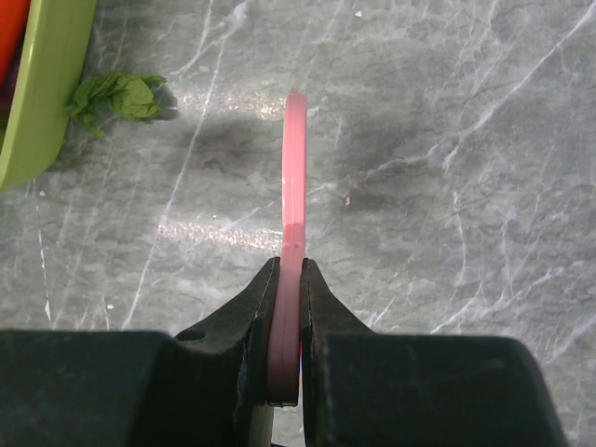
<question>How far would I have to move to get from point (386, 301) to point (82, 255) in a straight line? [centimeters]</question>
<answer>32.9 centimeters</answer>
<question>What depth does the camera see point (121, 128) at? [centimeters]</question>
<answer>35.7 centimeters</answer>
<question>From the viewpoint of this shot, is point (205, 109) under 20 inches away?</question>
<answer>yes</answer>
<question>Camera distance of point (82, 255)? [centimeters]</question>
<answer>40.1 centimeters</answer>
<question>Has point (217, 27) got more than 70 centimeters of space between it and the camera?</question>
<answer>no</answer>
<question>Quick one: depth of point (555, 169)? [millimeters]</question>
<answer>289 millimeters</answer>
